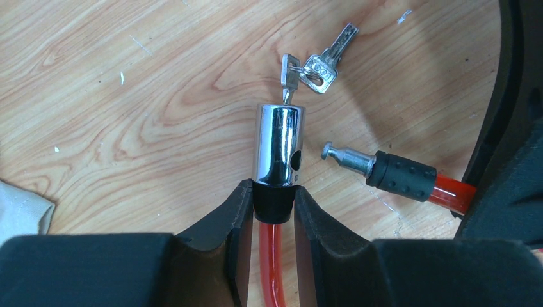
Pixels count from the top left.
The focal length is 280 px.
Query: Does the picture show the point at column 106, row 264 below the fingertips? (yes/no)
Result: Yes
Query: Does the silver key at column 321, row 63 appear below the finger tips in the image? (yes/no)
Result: No
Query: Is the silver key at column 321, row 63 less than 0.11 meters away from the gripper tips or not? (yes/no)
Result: Yes
